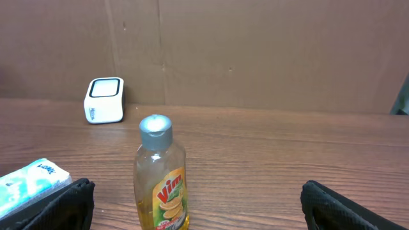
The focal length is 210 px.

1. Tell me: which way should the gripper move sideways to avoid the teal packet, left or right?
right
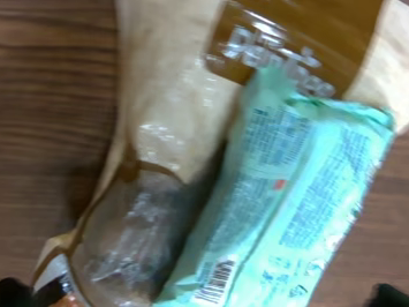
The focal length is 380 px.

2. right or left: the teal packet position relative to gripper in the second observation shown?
right
